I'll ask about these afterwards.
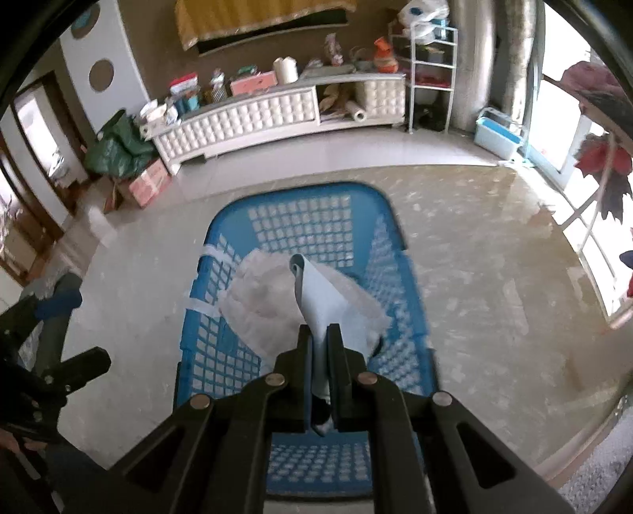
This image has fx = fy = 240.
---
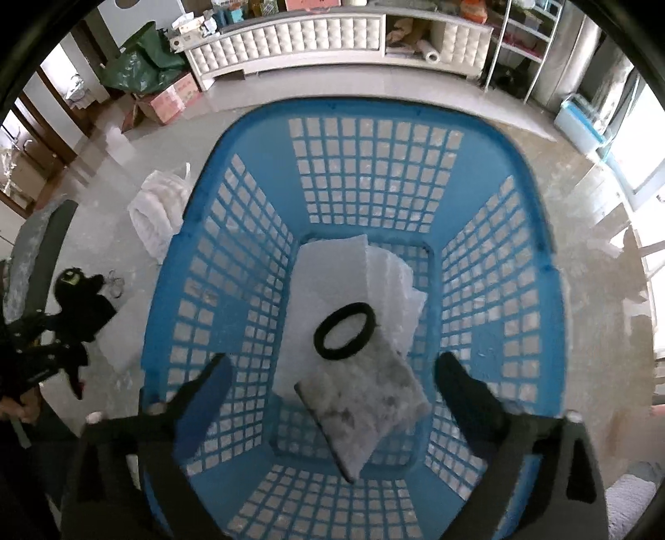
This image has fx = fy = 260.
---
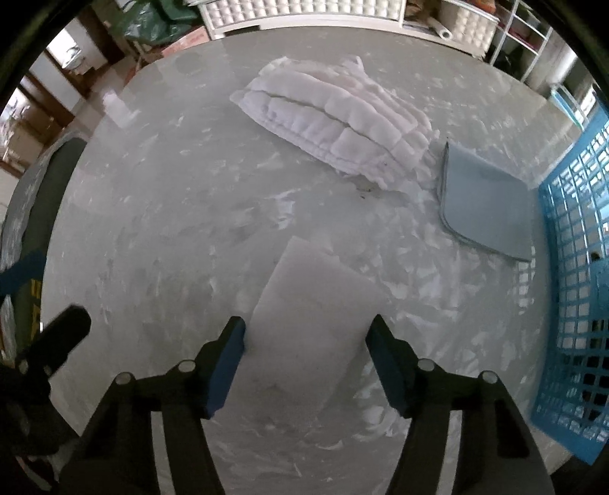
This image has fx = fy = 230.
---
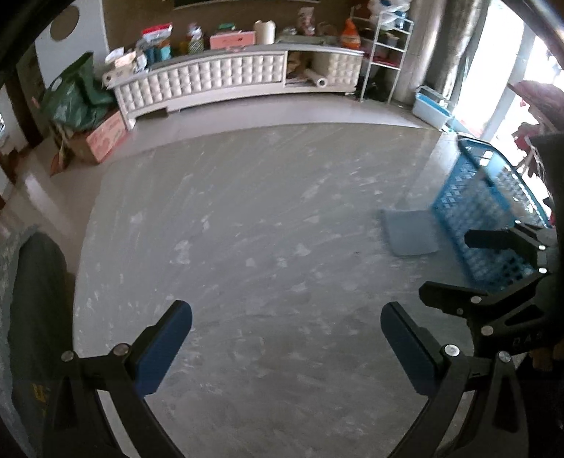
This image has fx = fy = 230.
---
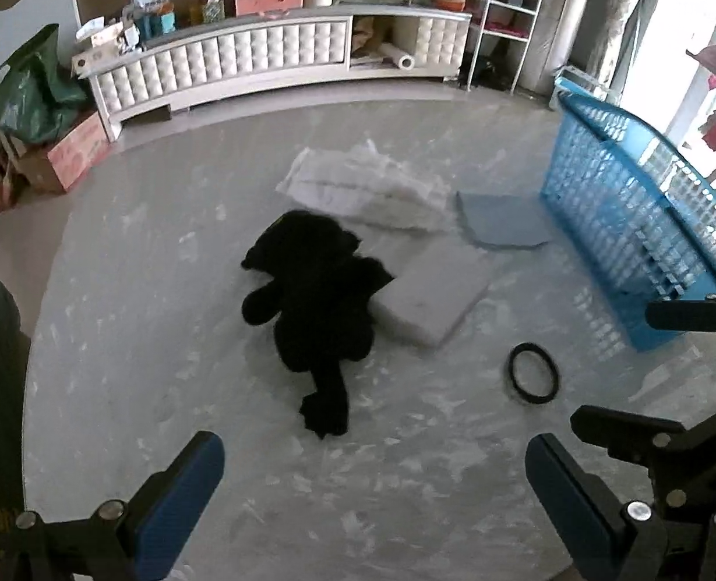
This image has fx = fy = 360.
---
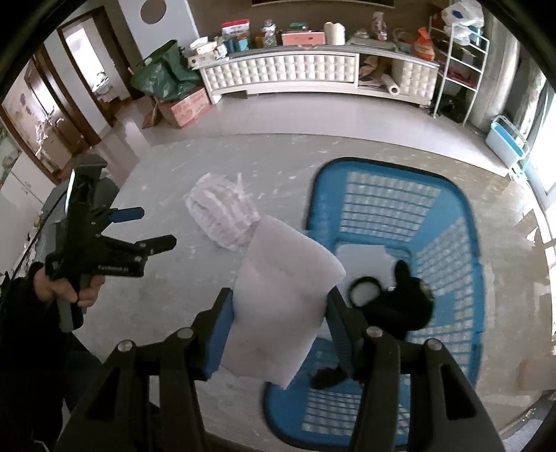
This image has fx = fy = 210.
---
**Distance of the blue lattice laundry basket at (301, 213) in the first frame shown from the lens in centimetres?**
about 24.3cm

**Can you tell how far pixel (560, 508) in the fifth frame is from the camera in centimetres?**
about 7.1cm

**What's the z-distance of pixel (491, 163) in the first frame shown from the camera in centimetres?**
about 115.1cm

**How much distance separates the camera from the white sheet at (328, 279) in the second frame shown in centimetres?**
about 18.5cm

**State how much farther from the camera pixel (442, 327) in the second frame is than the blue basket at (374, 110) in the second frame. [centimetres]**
about 6.8cm

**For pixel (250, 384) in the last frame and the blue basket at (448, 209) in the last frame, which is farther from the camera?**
pixel (250, 384) in the last frame

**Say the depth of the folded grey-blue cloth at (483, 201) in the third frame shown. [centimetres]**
about 10.7cm

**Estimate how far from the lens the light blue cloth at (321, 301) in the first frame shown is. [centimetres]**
about 13.2cm

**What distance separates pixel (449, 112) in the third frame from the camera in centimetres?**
about 12.8cm

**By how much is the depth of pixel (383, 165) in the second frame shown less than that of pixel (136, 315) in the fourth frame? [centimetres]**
4.1cm

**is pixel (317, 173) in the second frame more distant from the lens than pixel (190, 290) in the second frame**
yes

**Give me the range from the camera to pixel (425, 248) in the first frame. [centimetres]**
about 31.9cm

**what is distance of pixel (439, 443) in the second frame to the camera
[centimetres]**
about 15.1cm

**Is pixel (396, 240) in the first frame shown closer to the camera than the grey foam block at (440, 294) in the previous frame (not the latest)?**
yes

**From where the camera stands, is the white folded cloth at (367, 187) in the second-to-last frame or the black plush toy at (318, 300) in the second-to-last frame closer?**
the black plush toy

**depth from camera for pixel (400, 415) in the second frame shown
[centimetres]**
about 15.7cm

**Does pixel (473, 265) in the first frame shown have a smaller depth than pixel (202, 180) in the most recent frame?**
yes

